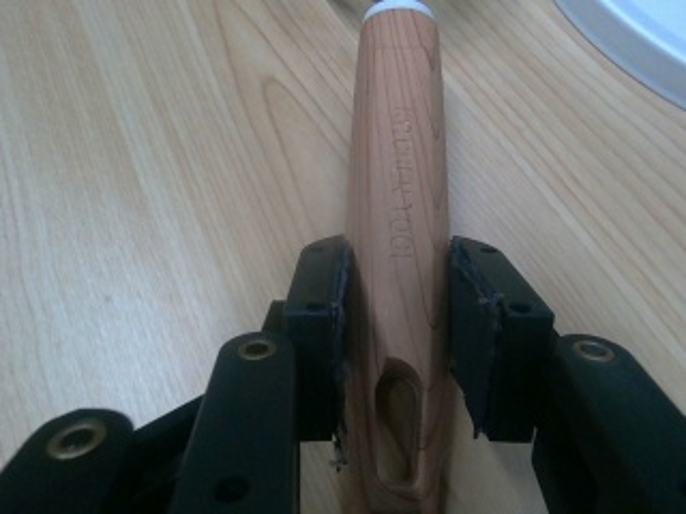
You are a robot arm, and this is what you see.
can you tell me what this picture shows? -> a black robot gripper has its fingers on either side of a brown wood-grain handle over a light wooden surface, with part of a pale rounded object in the top right corner.
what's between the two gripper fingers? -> a brown wood-look handle is between them.
Depth estimate for the wooden handle at <395, 215>, please. Use millimeters. -> 97 millimeters
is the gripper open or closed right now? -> it's closed around something, with its fingers pressed against both sides.
Identify whichever of the spot at <466, 103> and the spot at <350, 238> lies farther from the camera. -> The spot at <466, 103>
Depth estimate for the spot at <198, 290>, please. Use millimeters. -> 114 millimeters
